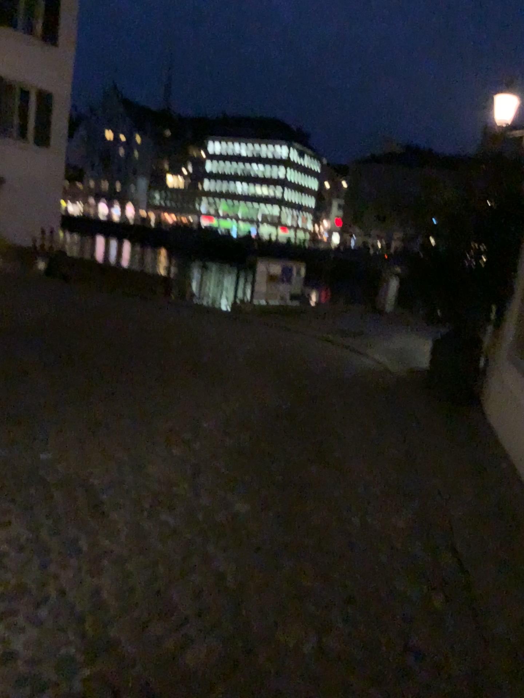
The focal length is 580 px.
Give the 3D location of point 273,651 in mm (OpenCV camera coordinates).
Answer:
(40, 1057, 1986)

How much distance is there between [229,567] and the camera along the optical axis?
8.14 ft

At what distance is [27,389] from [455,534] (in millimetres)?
3283

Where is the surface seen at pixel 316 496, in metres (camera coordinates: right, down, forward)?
(0.32, 0.91, 3.41)

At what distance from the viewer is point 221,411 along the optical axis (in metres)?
4.90

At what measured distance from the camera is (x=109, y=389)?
4996 mm

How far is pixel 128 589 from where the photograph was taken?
7.27 ft

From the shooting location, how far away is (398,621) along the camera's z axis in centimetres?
229

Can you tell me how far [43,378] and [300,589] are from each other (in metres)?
3.34

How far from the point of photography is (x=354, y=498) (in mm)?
3461

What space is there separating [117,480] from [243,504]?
70 cm

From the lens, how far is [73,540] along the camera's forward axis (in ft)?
8.23

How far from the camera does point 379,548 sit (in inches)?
114

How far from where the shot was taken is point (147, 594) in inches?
86.6

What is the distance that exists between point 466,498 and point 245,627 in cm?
213

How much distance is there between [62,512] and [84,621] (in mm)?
822

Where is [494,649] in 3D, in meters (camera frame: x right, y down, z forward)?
(0.89, 1.17, 2.23)
